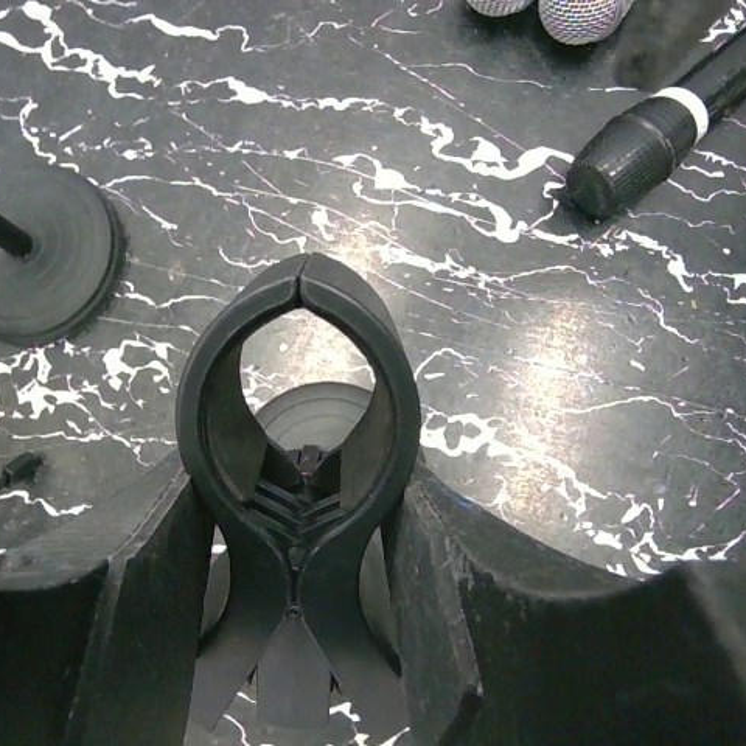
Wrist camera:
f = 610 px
Operator: how much left or right till im lined up with the round-footed stand at <39, 299>
Measure in centimetres.
Robot: 15.6 to the left
Operator: How far off is the mic at <647, 140> from the hand's fingertips in centimetres? Number only.
Robot: 28.8
Operator: Determine the axial distance between the fingertips and the round-footed stand at <39, 299>. Measure in centimetres. Number only.
Robot: 18.4
